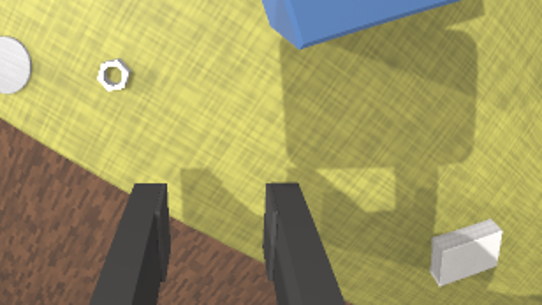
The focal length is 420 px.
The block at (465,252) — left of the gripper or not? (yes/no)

no

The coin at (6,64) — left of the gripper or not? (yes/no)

yes

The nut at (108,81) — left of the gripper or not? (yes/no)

yes

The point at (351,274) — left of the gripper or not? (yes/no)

no

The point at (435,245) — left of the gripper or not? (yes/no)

no

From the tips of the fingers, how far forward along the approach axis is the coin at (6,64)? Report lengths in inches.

1.2 inches ahead.

